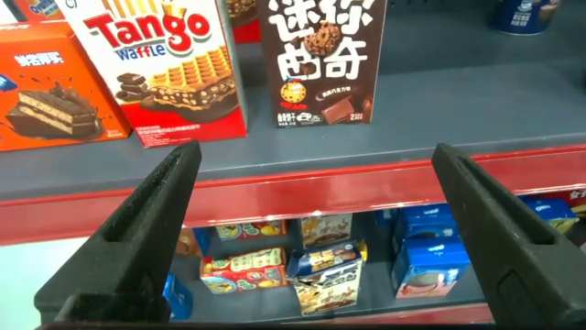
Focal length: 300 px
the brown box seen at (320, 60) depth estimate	23 centimetres
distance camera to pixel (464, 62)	34 centimetres
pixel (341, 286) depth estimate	50 centimetres
